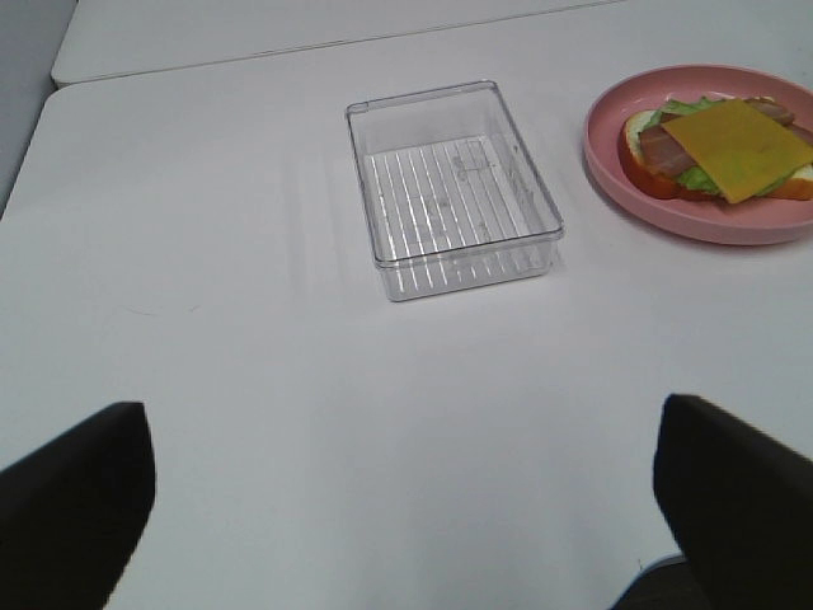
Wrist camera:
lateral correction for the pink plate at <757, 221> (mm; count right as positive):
+270
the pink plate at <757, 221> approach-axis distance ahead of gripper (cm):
35.2
